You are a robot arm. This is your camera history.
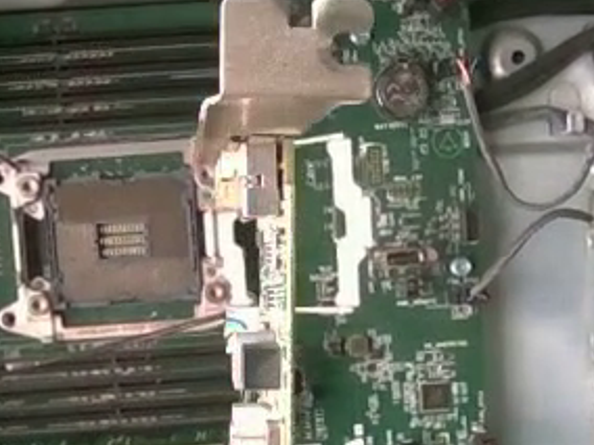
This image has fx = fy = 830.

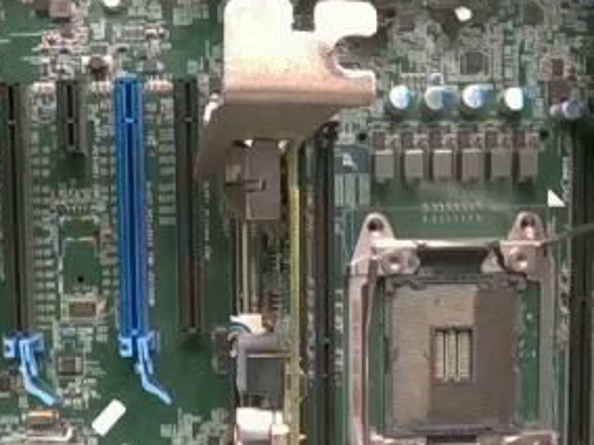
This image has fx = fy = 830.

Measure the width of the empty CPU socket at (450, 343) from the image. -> The empty CPU socket at (450, 343): about 5.0 centimeters.
